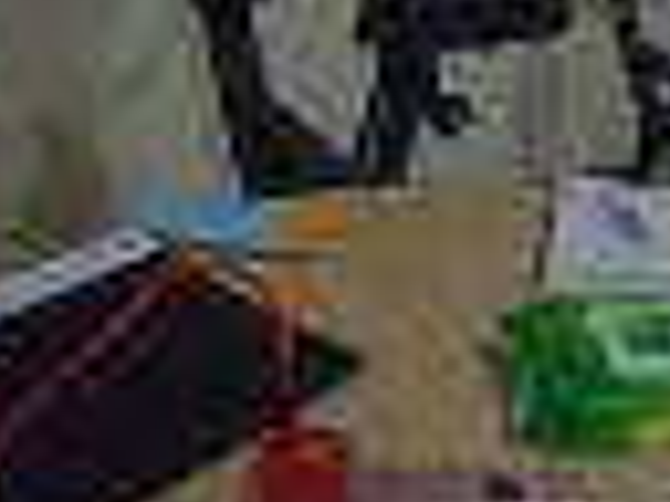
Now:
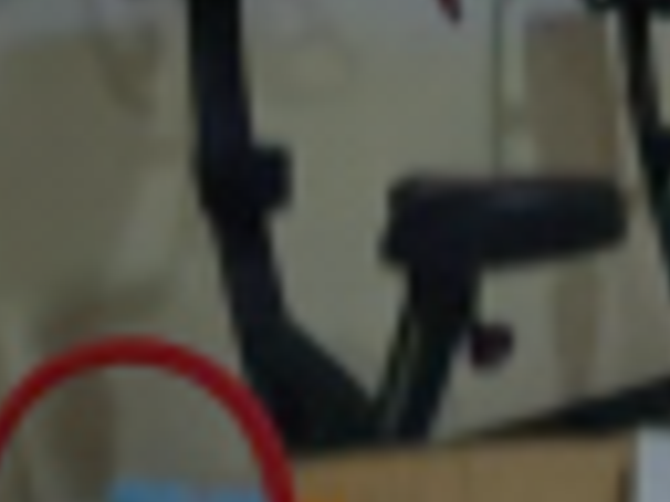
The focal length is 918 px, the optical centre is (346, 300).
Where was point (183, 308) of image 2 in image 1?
[172, 87]
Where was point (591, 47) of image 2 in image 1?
out of view
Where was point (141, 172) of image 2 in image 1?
out of view
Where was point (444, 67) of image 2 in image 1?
out of view
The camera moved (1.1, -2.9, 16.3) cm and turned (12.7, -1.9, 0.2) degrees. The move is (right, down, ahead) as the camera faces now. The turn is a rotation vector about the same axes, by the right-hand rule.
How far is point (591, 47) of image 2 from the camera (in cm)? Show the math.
Same point in image 1: out of view, so can't triangulate
Depth by eye ≈ 235.4 cm
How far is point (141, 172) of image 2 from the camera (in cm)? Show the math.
Same point in image 1: out of view, so can't triangulate
Depth by eye ≈ 183.1 cm
